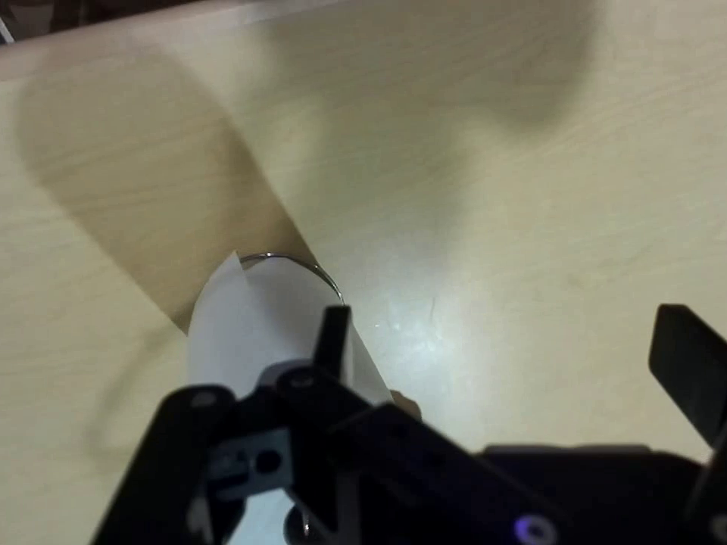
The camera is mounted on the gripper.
Q: What is the distance between the camera and pixel 541,202?
A) 1.702 meters B) 0.850 meters C) 1.203 meters D) 0.600 meters
A: D) 0.600 meters
Q: which one is more distant pixel 588,363 or pixel 566,144
A) pixel 588,363 B) pixel 566,144
A: A) pixel 588,363
Q: What's the range from the camera to pixel 172,22?
A) 0.141 meters B) 0.262 meters C) 0.485 meters D) 0.899 meters
A: C) 0.485 meters
Q: Distance, pixel 454,144 to pixel 566,144?
A) 0.127 meters B) 0.084 meters
A: A) 0.127 meters
